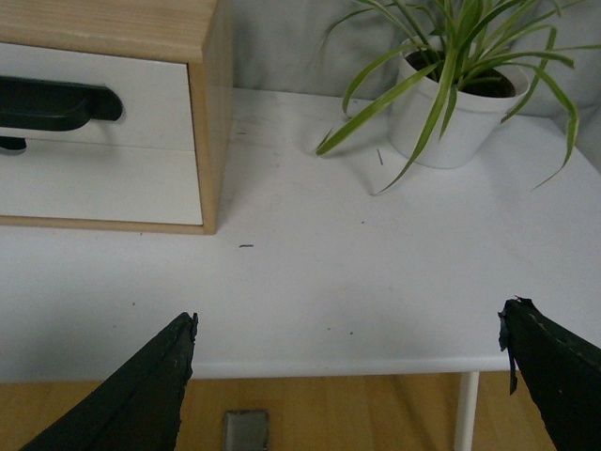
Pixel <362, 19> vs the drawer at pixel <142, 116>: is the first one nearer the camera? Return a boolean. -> false
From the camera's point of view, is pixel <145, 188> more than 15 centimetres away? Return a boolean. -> true
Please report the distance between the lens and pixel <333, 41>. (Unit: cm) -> 60 centimetres
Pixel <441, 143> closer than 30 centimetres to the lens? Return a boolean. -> false
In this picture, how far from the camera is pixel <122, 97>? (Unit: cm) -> 30 centimetres
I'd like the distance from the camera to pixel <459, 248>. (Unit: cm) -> 48 centimetres
